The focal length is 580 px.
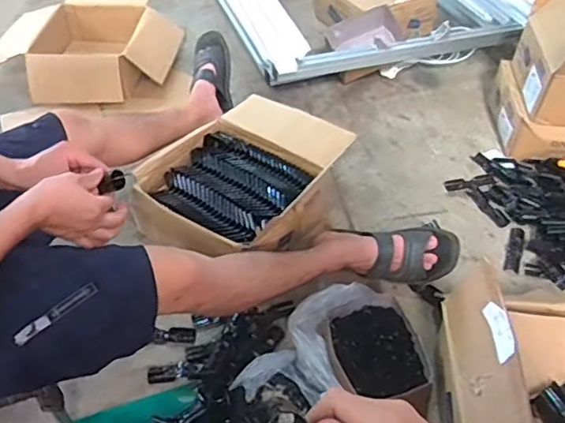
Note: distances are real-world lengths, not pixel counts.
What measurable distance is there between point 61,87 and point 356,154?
818mm

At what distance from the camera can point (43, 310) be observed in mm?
771

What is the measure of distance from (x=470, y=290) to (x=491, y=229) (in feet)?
1.394

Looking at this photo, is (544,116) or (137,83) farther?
(137,83)

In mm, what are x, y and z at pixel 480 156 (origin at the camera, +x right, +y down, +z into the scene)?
(500, -139, 1468)

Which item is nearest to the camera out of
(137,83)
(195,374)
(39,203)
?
(39,203)

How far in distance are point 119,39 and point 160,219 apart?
915 millimetres

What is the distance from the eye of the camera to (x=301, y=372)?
0.993m

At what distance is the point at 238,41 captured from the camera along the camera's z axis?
6.069 feet

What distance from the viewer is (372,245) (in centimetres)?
112.4

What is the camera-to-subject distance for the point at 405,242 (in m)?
1.123

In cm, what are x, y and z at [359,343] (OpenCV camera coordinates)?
(13.7, 23.6, 103.5)

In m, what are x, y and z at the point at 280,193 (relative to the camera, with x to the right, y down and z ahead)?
(-0.004, -0.038, 1.227)

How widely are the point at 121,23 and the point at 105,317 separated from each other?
1282mm

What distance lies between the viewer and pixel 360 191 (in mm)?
1383

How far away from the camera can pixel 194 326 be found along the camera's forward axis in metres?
1.104

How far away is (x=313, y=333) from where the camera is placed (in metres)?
1.044

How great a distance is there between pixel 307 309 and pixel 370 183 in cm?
44.4

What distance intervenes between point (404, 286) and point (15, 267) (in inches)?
28.27

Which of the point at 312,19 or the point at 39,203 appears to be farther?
the point at 312,19

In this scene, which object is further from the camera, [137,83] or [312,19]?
[312,19]

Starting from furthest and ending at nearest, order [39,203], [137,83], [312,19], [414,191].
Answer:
1. [312,19]
2. [137,83]
3. [414,191]
4. [39,203]

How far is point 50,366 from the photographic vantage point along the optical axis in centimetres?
77.7
